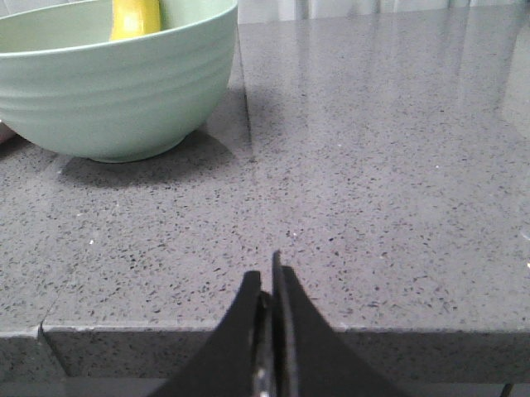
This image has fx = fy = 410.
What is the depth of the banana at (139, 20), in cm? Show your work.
Actual size ≈ 3.8 cm
Edge pixels: (113, 20), (160, 20)
Size in the image = 160 − 113 = 47 px
Depth = focal length × actual size / size in the image = 410 × 3.8 / 47 = 33.1 cm
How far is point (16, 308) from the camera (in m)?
0.20
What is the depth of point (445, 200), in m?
0.24
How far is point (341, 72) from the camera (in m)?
0.45
